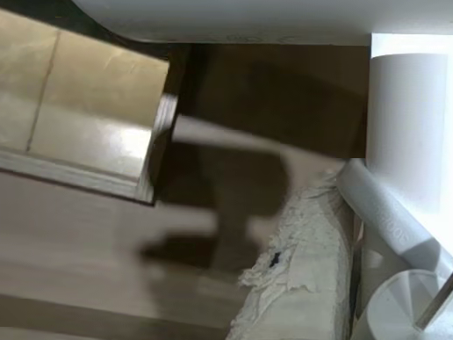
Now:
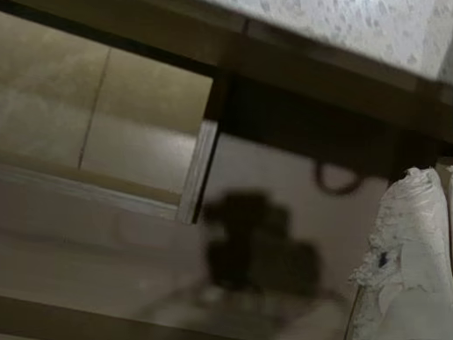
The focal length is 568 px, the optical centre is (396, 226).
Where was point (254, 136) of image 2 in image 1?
[211, 118]
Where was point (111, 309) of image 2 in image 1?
[65, 297]
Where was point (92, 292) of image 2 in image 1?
[45, 280]
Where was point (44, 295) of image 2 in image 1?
out of view
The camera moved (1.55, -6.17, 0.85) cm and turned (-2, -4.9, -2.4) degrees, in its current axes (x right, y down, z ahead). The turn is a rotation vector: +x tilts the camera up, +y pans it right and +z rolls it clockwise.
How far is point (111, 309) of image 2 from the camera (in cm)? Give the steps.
Same point in image 1: (65, 297)
Lens distortion: small
Corrected for the turn = (65, 297) rotated by (2, 4.9, 2.4) degrees = (126, 262)
Disparity in y = 262 - 309 = -47 px
Pixels from centre = 262 - 226 = 36 px
Depth = (focal length × move down - pixels from centre × move ahead) / disparity = (568 × (-6.17) - 36 × 0.85) / (-47) = (-3504.56 - 30.6) / (-47) = -3535.16 / (-47) = 75.2 cm
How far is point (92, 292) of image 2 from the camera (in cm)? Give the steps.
Same point in image 1: (45, 280)
Lens distortion: too large to triangulate
Depth by eye ≈ 73.8 cm
